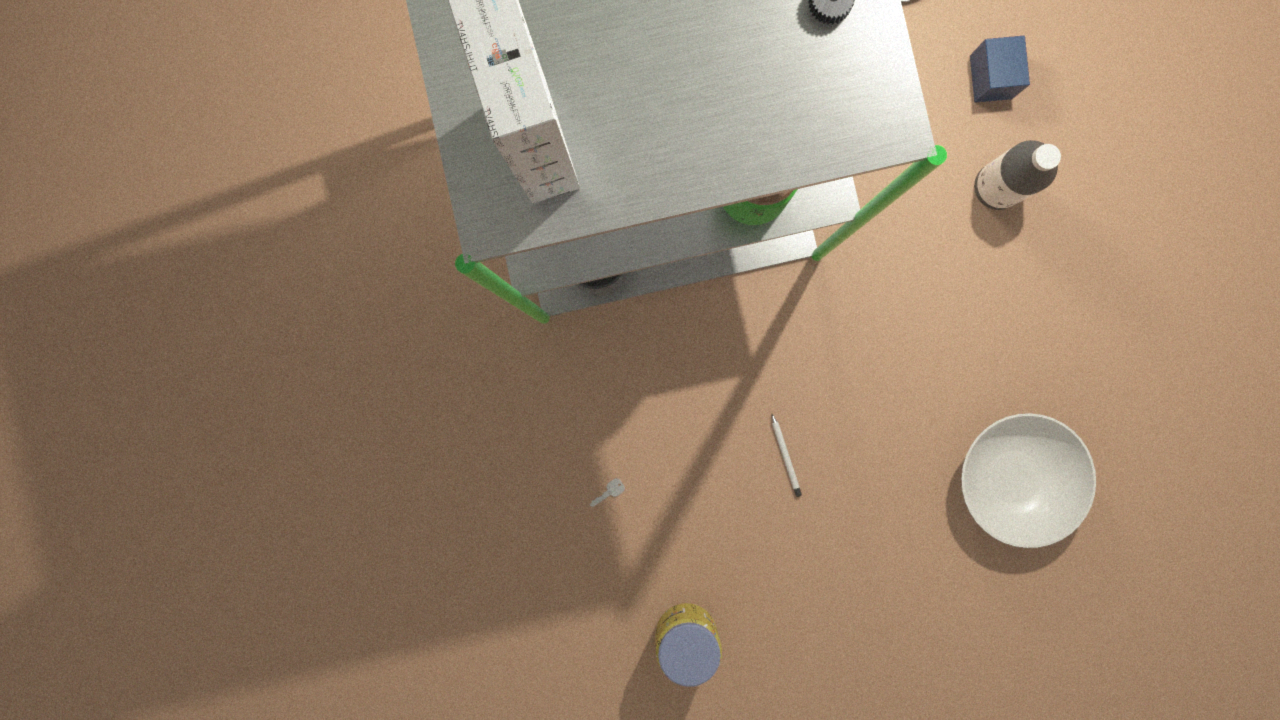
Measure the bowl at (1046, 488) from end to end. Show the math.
True size ≈ 17.0 cm
Endpoints: (969, 450), (1088, 510)
Size in pixels = √((1088 - 969)² + (510 - 450)²) = 133 px
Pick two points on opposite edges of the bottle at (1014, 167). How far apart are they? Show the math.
True size ≈ 6.4 cm
Endpoints: (1006, 151), (1030, 196)
Size in pixels = √((1030 - 1006)² + (196 - 151)²) = 51 px
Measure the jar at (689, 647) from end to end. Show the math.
True size ≈ 11.0 cm
Endpoints: (689, 603), (689, 686)
Size in pixels = 686 - 603 = 83 px
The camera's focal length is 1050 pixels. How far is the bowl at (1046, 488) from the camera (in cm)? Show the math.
Depth = focal length · true size / size in pixels = 1050 · 17.0 / 133 = 134.2 cm
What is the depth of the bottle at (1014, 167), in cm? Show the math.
Depth = focal length · true size / size in pixels = 1050 · 6.4 / 51 = 131.8 cm
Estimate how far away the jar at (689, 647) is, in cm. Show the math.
Depth = focal length · true size / size in pixels = 1050 · 11.0 / 83 = 139.2 cm
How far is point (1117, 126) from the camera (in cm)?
145.2
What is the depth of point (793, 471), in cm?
143.5
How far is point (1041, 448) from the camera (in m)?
1.429
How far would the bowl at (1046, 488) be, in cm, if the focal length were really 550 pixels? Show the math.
Depth = focal length · true size / size in pixels = 550 · 17.0 / 133 = 70.3 cm
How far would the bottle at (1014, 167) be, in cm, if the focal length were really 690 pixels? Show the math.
Depth = focal length · true size / size in pixels = 690 · 6.4 / 51 = 86.6 cm
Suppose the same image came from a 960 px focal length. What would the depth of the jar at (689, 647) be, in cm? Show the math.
Depth = focal length · true size / size in pixels = 960 · 11.0 / 83 = 127.2 cm
